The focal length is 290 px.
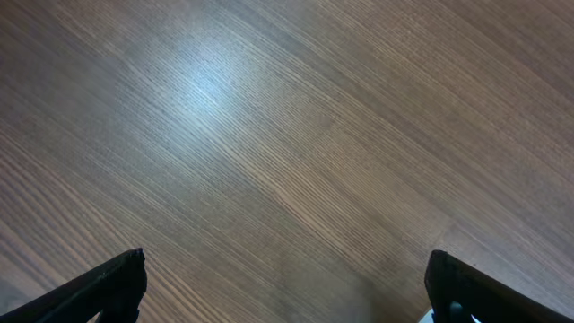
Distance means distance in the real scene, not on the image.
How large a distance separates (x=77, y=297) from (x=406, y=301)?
1.016ft

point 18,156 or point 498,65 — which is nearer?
point 18,156

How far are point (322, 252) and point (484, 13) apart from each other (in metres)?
0.32

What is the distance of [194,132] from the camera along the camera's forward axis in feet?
0.98

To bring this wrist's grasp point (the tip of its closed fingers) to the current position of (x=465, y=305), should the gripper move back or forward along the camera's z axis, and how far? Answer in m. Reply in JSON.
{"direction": "back", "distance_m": 0.020}

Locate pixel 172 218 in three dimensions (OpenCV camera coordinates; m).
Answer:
(-0.117, 0.057, 0.293)

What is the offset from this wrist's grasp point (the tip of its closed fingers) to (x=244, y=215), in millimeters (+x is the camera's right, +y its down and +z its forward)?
(-44, 20, 201)

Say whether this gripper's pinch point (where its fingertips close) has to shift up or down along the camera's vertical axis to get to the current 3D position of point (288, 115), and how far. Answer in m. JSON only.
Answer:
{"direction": "up", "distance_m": 0.083}

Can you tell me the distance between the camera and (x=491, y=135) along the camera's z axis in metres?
0.31

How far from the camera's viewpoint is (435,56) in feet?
1.03

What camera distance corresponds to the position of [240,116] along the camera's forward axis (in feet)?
0.99

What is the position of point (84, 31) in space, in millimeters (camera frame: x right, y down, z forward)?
(-212, -136, 300)

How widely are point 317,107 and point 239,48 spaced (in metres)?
0.10

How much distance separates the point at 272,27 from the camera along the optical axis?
1.009 feet

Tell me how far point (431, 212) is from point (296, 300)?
6.59 inches

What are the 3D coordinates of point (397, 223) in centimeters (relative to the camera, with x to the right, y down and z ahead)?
(11.4, 6.4, 30.2)

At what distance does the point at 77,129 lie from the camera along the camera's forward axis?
29.4 centimetres

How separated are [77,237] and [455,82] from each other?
42.5cm

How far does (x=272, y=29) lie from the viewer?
30.8cm

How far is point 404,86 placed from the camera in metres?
0.31

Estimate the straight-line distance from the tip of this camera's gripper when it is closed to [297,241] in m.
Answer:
0.21

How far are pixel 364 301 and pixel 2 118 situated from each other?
41.3 centimetres

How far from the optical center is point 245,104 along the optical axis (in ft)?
0.99
